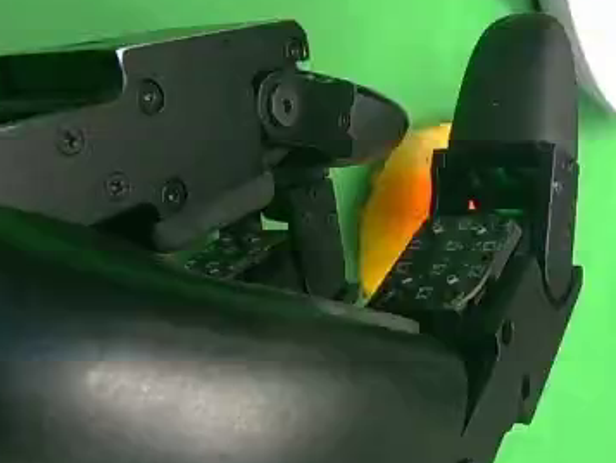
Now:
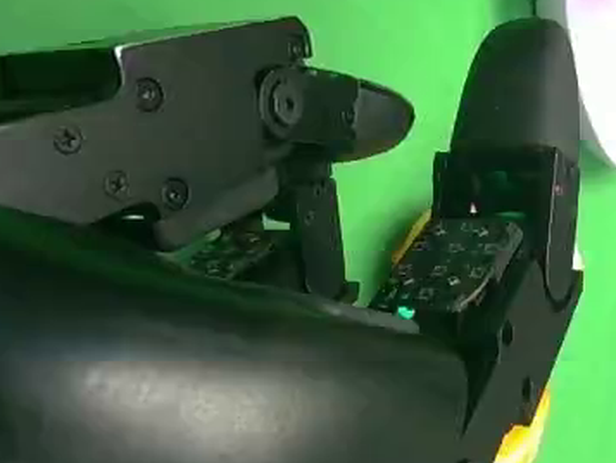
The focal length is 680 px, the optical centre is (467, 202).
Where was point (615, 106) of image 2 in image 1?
[612, 52]
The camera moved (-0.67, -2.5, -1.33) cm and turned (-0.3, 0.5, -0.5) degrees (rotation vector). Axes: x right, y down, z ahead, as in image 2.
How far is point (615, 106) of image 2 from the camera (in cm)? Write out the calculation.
Same point in image 1: (612, 52)
Lens distortion: small
Without the rotation = (612, 52) rotated by (0.3, -0.5, 0.5) degrees = (607, 50)
Disparity in y = 50 - 106 = -56 px
Pixels from centre = 50 - 202 = -152 px
Depth = (focal length * move down - pixels from centre * move ahead) / disparity = (680 * (-2.5) - (-152) * (-1.33)) / (-56) = (-1700 - 202.16) / (-56) = -1902.16 / (-56) = 34.0 cm
